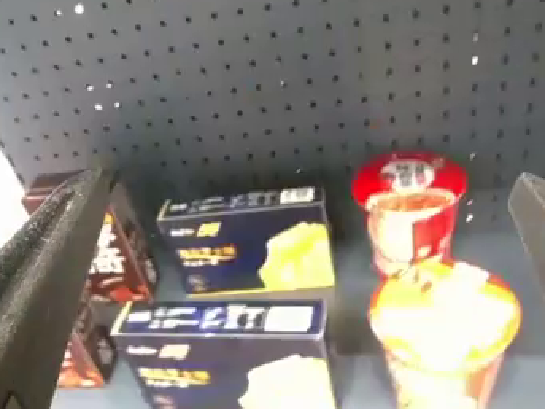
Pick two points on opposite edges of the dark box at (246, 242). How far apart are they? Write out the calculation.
Actual size ≈ 15.3 cm
Endpoints: (171, 249), (328, 236)
Apparent size = √((328 - 171)² + (249 - 236)²) = 158 px
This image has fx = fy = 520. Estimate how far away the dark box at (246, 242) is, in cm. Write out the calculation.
Depth = focal length · actual size / apparent size = 520 · 15.3 / 158 = 50.4 cm
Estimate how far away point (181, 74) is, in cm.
47.9
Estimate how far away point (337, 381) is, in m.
0.440
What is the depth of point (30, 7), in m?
0.457
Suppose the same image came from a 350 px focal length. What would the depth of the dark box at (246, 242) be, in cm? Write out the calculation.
Depth = focal length · actual size / apparent size = 350 · 15.3 / 158 = 33.9 cm
